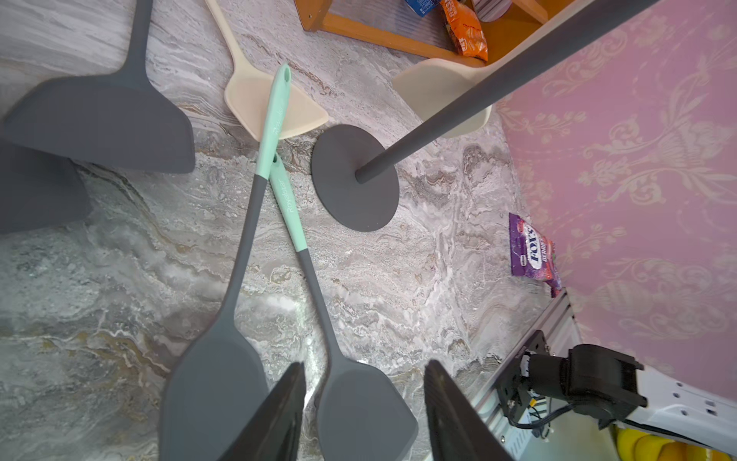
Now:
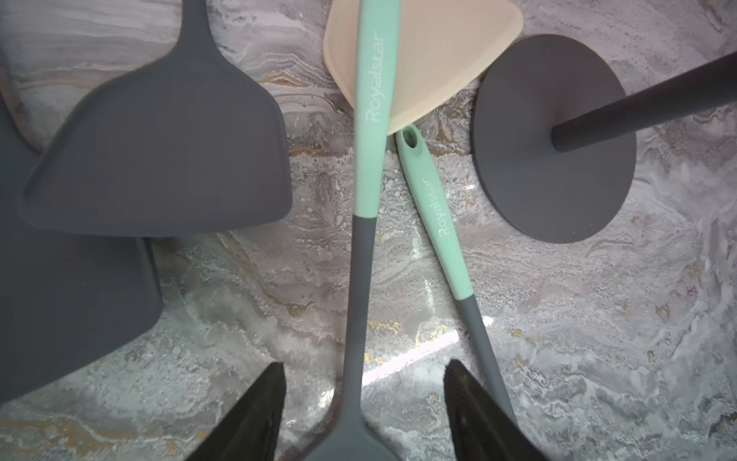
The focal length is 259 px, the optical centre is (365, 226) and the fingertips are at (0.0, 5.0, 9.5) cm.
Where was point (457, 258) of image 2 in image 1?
[298, 226]
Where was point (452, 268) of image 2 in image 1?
[295, 232]
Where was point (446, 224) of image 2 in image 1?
[292, 206]
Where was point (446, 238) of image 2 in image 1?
[292, 214]
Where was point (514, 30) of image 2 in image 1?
[326, 119]
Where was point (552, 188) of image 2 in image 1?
[356, 200]
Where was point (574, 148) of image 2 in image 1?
[366, 180]
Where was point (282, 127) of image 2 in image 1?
[191, 130]
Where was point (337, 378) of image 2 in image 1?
[210, 299]
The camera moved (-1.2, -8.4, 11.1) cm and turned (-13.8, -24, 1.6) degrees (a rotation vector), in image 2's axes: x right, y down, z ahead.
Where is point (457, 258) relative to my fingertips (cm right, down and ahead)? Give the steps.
Match in image 1: (298, 226)
Lens distortion: small
Corrected for the turn = (298, 226) rotated by (13.8, 24, -1.6) degrees = (408, 162)
Disparity in y = 162 − 258 = -96 px
Pixels from centre = 162 − 226 = -64 px
Depth = (focal length × move down − pixels from centre × move ahead) ÷ disparity = (259 × (-8.4) − (-64) × 11.1) ÷ (-96) = (-2175.6 − (-710.4)) ÷ (-96) = -1465.2 ÷ (-96) = 15.3 cm
Right of the camera = (x − centre x) × depth ÷ focal length = (457 − 365) × 15.3 ÷ 259 = 5.4 cm
Down from the camera = (y − centre y) × depth ÷ focal length = (258 − 226) × 15.3 ÷ 259 = 1.9 cm
From the fingertips = (right, down, depth) − fingertips = (5.4, 1.9, 15.3) − (0.0, 5.0, 9.5) = (5.4, -3.1, 5.8) cm
Between the fingers? no
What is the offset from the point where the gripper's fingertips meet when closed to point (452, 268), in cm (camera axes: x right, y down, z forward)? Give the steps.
Match in image 1: (295, 232)
Lens distortion: small
Corrected for the turn = (295, 232) rotated by (13.8, 24, -1.6) degrees = (405, 169)
Disparity in y = 169 − 268 = -99 px
Pixels from centre = 169 − 226 = -57 px
Depth = (focal length × move down − pixels from centre × move ahead) ÷ disparity = (259 × (-8.4) − (-57) × 11.1) ÷ (-99) = (-2175.6 − (-632.7)) ÷ (-99) = -1542.9 ÷ (-99) = 15.6 cm
Right of the camera = (x − centre x) × depth ÷ focal length = (452 − 365) × 15.6 ÷ 259 = 5.2 cm
Down from the camera = (y − centre y) × depth ÷ focal length = (268 − 226) × 15.6 ÷ 259 = 2.5 cm
From the fingertips = (right, down, depth) − fingertips = (5.2, 2.5, 15.6) − (0.0, 5.0, 9.5) = (5.2, -2.5, 6.1) cm
Between the fingers? no
